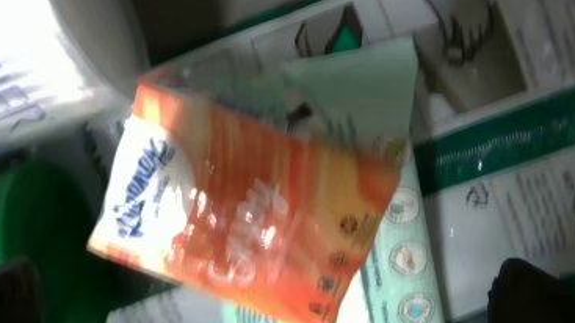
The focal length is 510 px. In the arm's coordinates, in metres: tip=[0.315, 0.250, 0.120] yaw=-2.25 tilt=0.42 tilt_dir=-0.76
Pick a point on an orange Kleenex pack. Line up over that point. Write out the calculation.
Orange Kleenex pack: at (243, 212)
Going straight down, the gripper lands at: (252, 228)
Gap right in the picture ≈ -0.002 m
Gap up in the picture ≈ 0.004 m
Picture right, in the arm's axes = (cos(yaw), sin(yaw)) = (cos(-2.25), sin(-2.25)) = (-0.628, -0.778)
Picture up, in the arm's axes = (-sin(yaw), cos(yaw)) = (0.778, -0.628)
Move = gap right · picture right + gap up · picture up = -0.002 · (-0.628, -0.778) + 0.004 · (0.778, -0.628) = (0.004, -0.001) m
Target = tip + move = (0.315, 0.250) + (0.004, -0.001) = (0.319, 0.249) m
Distance to move = √(0.004² + (-0.001)²) = 0.004 m
Lined up before moving (within 0.02 m)? 0.004 < 0.02, so yes
